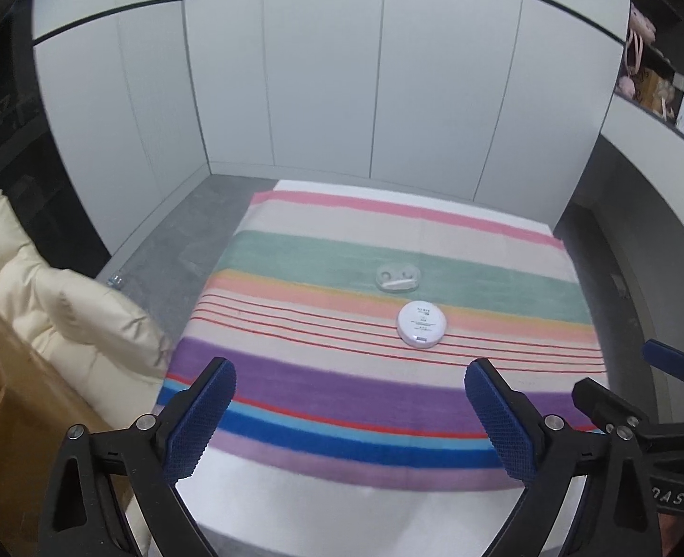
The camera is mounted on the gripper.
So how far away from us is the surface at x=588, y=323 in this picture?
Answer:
About 321 millimeters.
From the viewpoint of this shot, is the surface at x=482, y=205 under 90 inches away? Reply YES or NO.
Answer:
YES
